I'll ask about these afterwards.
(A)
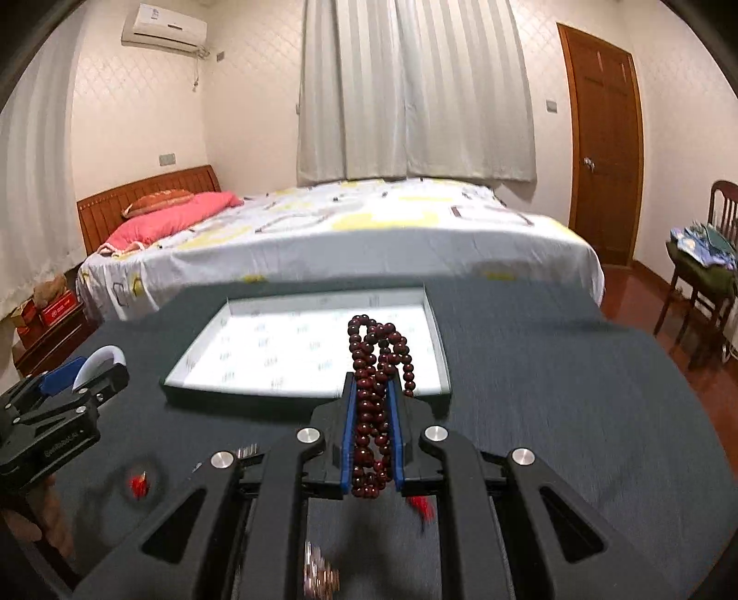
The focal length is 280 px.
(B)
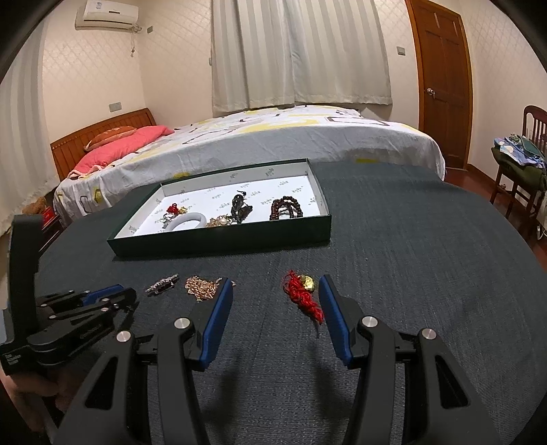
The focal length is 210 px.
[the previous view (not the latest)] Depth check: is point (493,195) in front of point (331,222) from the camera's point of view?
No
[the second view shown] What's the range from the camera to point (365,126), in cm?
About 48.9 centimeters
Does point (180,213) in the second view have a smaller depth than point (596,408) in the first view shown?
No
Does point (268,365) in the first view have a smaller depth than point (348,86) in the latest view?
Yes
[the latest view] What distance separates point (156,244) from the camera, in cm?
About 24.4 centimeters
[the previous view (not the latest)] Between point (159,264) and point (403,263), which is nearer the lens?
Point (403,263)
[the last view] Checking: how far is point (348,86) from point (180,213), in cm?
About 183.5 centimeters
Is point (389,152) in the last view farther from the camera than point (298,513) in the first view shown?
Yes
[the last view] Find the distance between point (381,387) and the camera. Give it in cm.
About 4.0 centimeters
